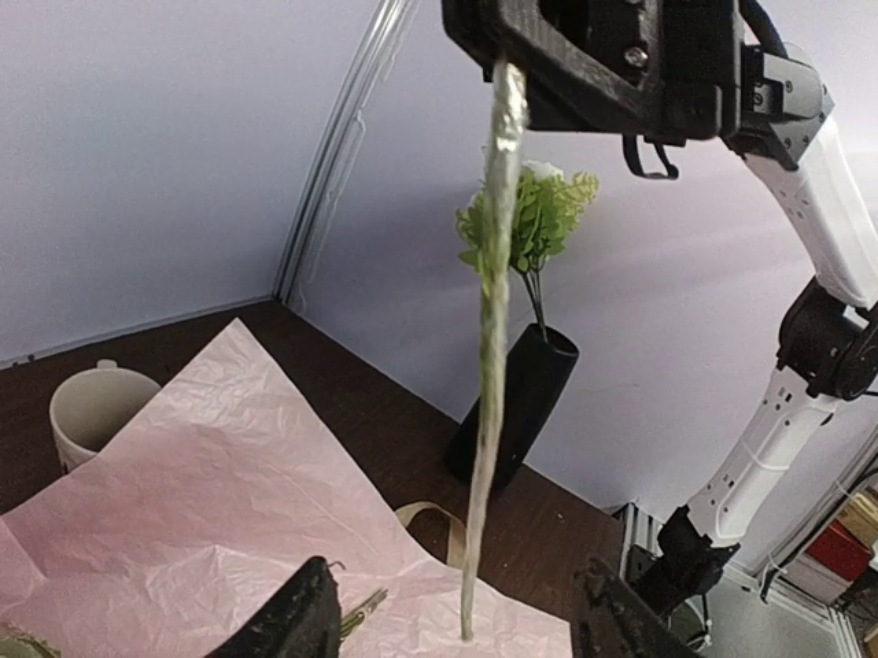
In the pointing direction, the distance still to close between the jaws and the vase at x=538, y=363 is 15.5 inches.
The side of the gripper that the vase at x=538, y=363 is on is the right.
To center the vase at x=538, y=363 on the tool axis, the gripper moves 3.7 inches right and 5.8 inches down.
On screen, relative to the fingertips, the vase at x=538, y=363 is higher.
